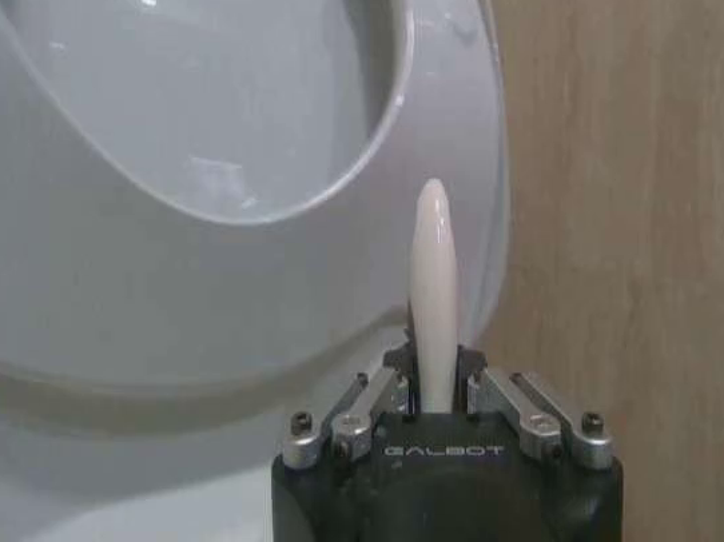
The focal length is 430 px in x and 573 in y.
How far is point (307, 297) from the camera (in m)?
0.233
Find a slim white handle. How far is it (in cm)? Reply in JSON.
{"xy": [432, 255], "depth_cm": 17.9}
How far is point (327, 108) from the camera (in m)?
0.305
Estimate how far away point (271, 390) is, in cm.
24.0
